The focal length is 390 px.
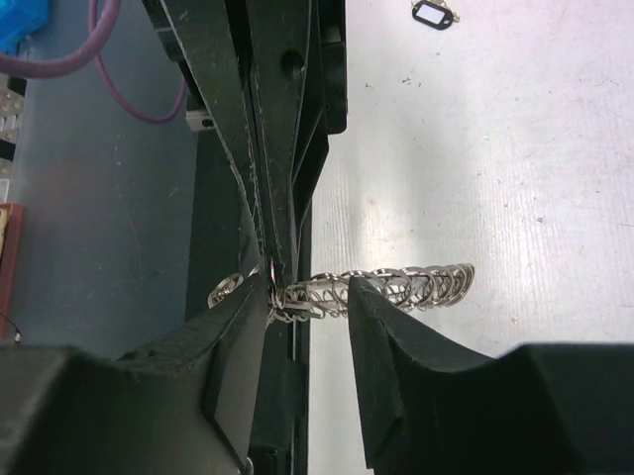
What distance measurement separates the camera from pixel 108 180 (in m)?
0.552

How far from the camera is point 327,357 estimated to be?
39.4 cm

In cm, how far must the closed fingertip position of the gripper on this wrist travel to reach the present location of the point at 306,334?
27.4

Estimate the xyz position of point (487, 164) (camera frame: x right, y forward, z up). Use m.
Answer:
(0.168, 0.377, 0.069)

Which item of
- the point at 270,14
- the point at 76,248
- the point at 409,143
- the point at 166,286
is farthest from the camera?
the point at 76,248

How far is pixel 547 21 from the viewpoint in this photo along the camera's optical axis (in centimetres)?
38.4

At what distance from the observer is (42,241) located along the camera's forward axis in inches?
22.65

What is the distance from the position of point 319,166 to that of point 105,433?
156 mm

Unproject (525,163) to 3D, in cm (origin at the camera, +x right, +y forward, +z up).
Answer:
(19.8, 36.5, 6.8)

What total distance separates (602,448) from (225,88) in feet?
0.442

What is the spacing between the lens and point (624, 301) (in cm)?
31.7

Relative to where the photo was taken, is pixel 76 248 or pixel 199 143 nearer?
pixel 199 143

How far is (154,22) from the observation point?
0.143 metres

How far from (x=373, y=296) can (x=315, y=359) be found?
0.988 feet

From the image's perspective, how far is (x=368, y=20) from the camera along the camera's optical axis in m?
0.457

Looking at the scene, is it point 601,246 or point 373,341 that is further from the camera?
point 601,246

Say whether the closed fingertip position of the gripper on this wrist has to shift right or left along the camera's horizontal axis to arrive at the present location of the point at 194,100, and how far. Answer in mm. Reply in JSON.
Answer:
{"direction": "left", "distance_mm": 56}

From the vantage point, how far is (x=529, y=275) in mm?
345

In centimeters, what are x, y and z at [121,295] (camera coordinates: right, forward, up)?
(-25.2, 50.4, -7.7)

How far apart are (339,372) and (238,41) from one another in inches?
12.98

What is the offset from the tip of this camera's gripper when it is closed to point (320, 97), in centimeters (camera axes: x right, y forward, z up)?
(0.5, 1.7, 7.8)

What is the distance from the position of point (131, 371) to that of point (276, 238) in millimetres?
107

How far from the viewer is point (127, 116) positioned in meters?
0.566

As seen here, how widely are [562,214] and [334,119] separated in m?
0.268

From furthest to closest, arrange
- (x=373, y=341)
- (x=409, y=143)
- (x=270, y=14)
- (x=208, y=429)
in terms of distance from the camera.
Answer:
(x=409, y=143) > (x=270, y=14) > (x=373, y=341) > (x=208, y=429)

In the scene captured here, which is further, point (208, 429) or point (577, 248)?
point (577, 248)

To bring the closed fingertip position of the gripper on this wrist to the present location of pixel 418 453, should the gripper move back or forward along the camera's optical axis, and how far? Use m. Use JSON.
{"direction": "back", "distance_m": 0.085}
